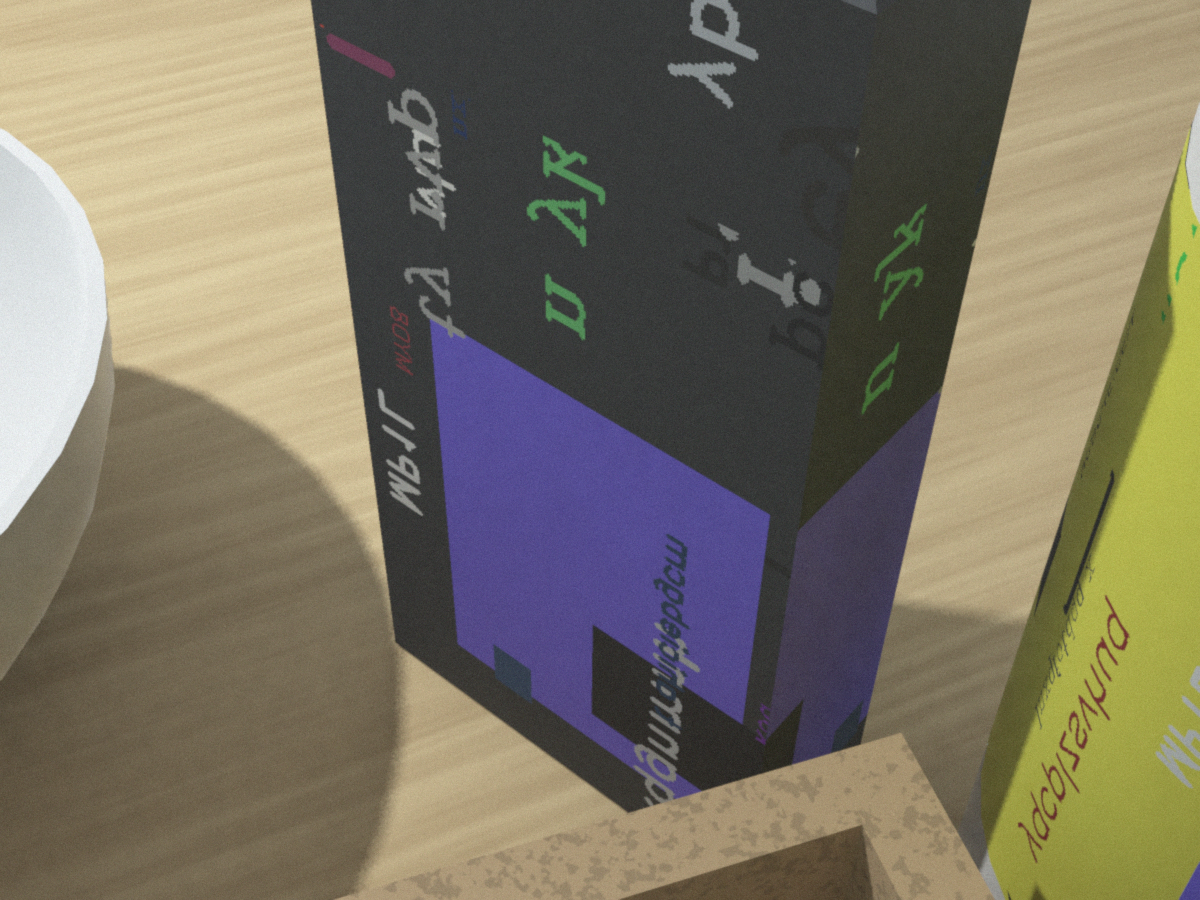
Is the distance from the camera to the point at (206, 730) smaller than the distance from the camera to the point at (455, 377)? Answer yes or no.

No.

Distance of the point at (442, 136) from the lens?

8.2 inches from the camera.

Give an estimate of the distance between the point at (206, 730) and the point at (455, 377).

It's about 4.0 inches.

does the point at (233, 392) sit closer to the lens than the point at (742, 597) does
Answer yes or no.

No.

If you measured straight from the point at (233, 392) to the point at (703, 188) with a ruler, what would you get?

Around 8.1 inches.

